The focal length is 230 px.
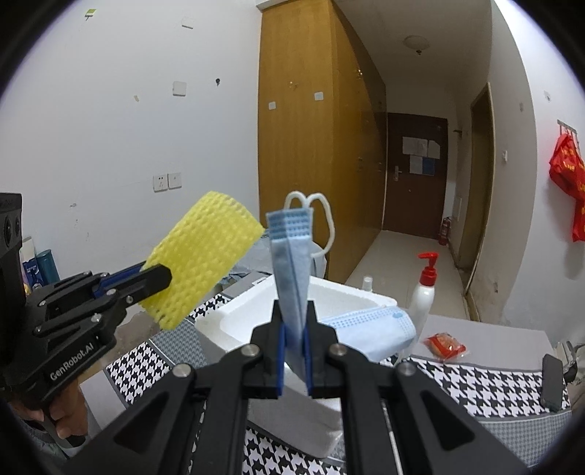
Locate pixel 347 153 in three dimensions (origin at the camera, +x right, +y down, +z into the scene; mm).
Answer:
(399, -704, 1517)

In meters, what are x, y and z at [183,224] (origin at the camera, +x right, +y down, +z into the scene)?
(-0.082, -0.018, 0.153)

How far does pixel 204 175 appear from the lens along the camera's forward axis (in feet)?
3.953

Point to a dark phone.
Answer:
(552,380)

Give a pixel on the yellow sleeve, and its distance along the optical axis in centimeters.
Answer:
[205,256], 15.5 centimeters

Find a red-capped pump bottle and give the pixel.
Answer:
(424,289)

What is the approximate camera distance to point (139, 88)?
2.219 feet

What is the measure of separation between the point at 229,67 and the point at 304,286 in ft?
5.321

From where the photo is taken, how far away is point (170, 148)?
0.958 metres

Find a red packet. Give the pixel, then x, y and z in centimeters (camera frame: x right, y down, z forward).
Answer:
(444,345), at (29.2, 18.7, 32.9)

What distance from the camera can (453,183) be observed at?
2.832 metres

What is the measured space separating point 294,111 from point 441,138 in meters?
2.871

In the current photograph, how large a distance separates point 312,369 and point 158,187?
3.877ft

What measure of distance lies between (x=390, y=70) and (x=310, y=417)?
367.0cm

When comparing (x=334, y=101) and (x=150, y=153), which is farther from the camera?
(x=334, y=101)

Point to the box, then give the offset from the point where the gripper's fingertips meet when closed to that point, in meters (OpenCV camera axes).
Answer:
(234, 322), offset (-0.071, 0.051, 0.122)

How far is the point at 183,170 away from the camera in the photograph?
3.495 feet

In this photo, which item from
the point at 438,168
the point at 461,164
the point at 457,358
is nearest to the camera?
the point at 457,358

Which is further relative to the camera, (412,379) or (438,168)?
(438,168)

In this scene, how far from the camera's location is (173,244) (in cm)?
14.8

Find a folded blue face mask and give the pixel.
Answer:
(293, 263)

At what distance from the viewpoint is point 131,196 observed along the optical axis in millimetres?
845

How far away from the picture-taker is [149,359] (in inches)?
12.98
